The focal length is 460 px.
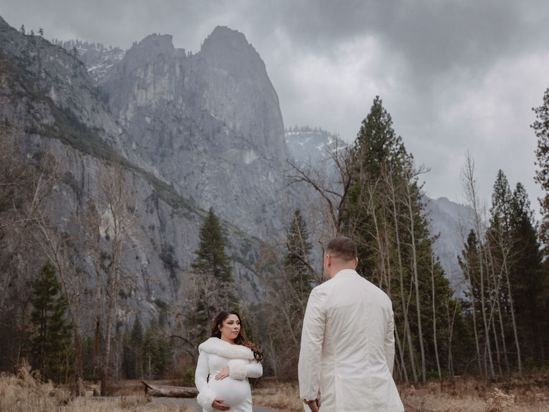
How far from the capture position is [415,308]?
29920 mm

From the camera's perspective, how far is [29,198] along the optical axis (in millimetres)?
25375

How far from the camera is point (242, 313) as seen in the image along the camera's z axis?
33769mm

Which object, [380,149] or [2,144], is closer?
[2,144]

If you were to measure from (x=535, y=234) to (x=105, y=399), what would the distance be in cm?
3244

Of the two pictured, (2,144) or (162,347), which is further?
(162,347)

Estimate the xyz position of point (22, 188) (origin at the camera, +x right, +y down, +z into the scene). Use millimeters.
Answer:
(-12889, -914, 23104)

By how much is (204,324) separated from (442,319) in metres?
17.8

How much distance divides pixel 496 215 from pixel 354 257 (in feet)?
116

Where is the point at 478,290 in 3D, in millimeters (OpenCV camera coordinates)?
(14750, 6146, 33565)

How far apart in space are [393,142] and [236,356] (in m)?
31.2

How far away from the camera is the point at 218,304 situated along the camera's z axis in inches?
1410

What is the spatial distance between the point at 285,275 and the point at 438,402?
1749 cm

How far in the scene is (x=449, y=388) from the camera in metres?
19.1

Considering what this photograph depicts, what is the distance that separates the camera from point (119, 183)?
21200mm

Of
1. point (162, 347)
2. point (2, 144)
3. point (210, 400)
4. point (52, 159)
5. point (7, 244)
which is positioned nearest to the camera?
point (210, 400)

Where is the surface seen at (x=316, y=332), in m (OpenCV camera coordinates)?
(0.27, 0.80, 2.92)

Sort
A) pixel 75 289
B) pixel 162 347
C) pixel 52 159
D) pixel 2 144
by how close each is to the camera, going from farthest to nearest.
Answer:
1. pixel 162 347
2. pixel 52 159
3. pixel 75 289
4. pixel 2 144

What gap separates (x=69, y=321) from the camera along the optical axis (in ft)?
175

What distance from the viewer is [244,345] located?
14.7 ft

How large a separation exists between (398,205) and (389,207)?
90 cm

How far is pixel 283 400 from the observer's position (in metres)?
14.3

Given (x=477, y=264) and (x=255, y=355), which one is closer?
(x=255, y=355)
